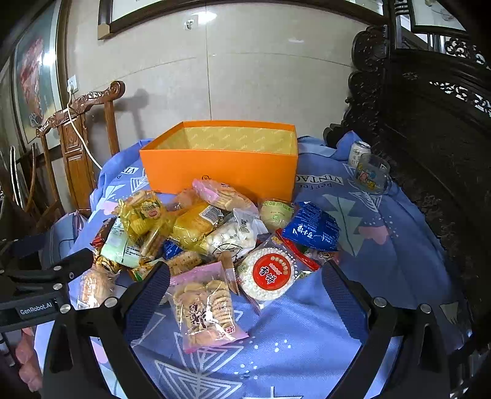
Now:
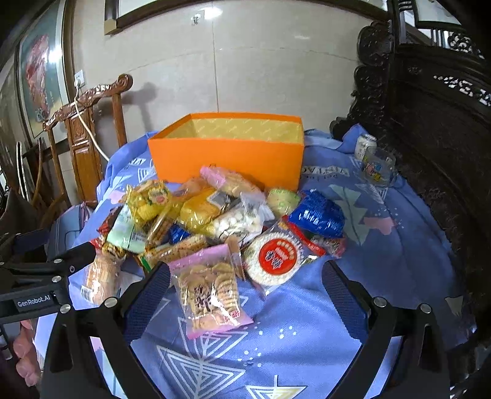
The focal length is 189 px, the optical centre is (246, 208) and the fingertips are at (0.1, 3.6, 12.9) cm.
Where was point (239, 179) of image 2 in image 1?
[232, 192]
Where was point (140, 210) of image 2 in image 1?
[132, 224]
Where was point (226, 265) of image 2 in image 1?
[220, 282]
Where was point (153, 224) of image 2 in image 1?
[146, 238]
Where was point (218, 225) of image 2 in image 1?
[211, 241]
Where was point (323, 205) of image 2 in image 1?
[317, 217]
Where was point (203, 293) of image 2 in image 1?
[198, 311]
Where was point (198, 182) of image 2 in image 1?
[190, 194]
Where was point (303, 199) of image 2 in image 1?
[297, 212]
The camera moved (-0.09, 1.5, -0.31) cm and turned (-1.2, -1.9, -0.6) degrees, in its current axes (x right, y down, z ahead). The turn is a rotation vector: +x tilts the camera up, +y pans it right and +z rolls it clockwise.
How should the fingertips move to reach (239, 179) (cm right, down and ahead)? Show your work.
In image 1: (232, 192)
Lens distortion: small
Without the rotation = (232, 192) rotated by (1.2, 1.9, 0.6) degrees = (238, 188)
Shift in y = 188 - 179 = 9 px, too small to triangulate
Estimated depth: about 29.0 cm
Right of the camera: about -1.1 cm
Down from the camera: about -4.6 cm
From the fingertips = (right, down, depth) - fingertips = (-1.1, -4.6, 29.0) - (0.1, 3.6, 12.9) = (-1.2, -8.2, 16.1) cm
Would the fingertips close on that exact spot? no
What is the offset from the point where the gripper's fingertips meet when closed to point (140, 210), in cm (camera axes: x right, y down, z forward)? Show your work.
In image 1: (132, 224)
Lens distortion: too large to triangulate
Estimated depth: about 26.4 cm
Right of the camera: about -16.8 cm
Down from the camera: about 0.2 cm
From the fingertips = (right, down, depth) - fingertips = (-16.8, 0.2, 26.4) - (0.1, 3.6, 12.9) = (-16.9, -3.4, 13.5) cm
Would the fingertips close on that exact spot? no
